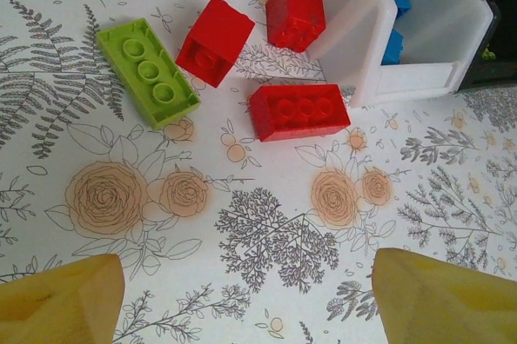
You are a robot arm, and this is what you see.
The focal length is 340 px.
<question>Compared with the red lego near [216, 40], does the lime green lego near [164, 96] have more room between it and the photo's bottom edge?</question>
<answer>no</answer>
<question>Taking the top-left corner as the origin, which would have the maximum y pixel coordinate, the lime green lego near [164, 96] or the red lego near [216, 40]?</question>
<answer>the lime green lego</answer>
<question>If a right-to-left scan line sweeps across the photo, does it pass the gripper before or after the lime green lego near [164, 96]?</question>
<answer>before</answer>
